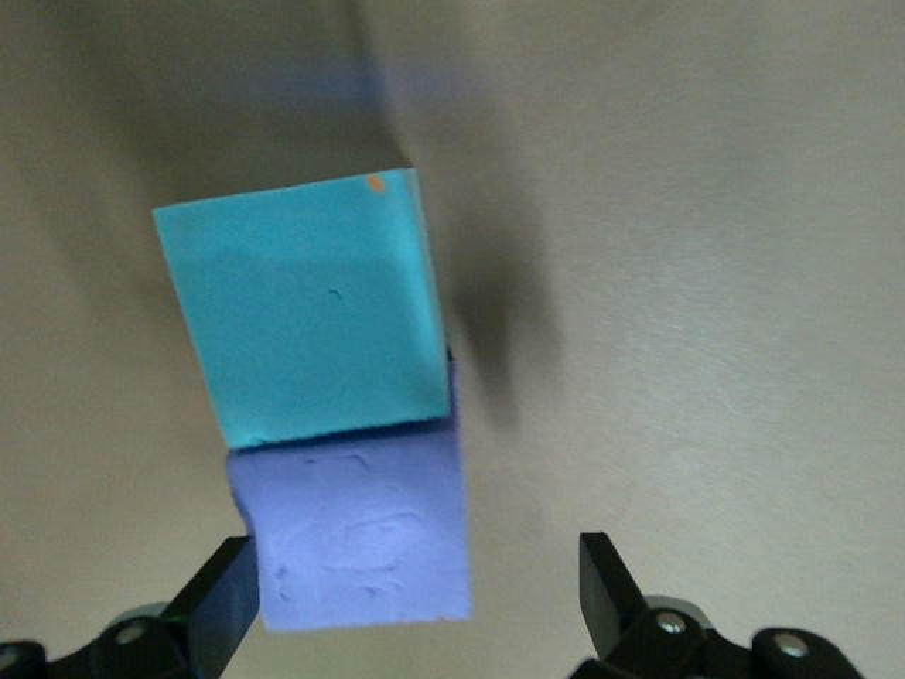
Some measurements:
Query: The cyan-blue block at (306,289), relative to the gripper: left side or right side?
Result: Left.
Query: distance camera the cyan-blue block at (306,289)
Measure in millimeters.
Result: 129 millimeters.
